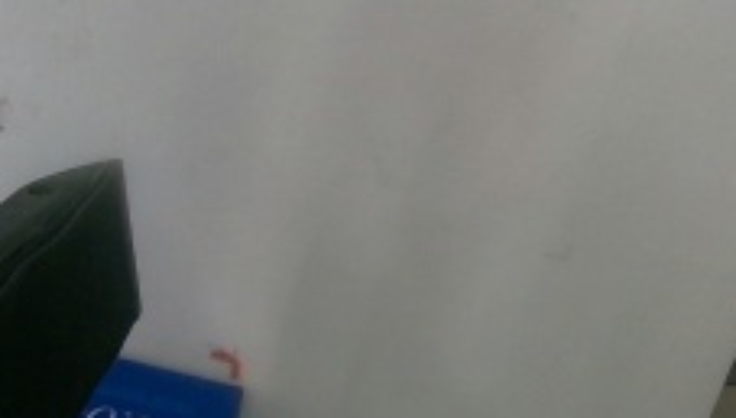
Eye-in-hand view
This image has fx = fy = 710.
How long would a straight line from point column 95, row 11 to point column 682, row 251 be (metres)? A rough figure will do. 0.17 metres
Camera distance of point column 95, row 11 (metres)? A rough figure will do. 0.18 metres
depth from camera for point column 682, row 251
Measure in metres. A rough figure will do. 0.20 metres
